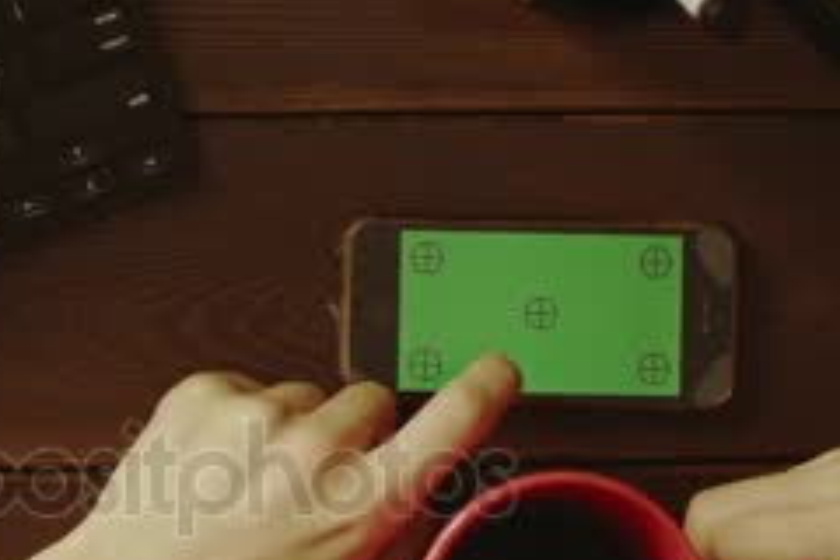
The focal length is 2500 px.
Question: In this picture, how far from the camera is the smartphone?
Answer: 796 mm.

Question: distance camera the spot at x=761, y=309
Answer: 806 mm.

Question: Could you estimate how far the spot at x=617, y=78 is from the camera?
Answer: 807 mm.

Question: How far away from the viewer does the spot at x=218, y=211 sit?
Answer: 807 mm.

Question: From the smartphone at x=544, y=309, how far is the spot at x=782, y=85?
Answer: 107 mm.

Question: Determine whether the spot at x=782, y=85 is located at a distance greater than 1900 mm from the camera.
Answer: No.

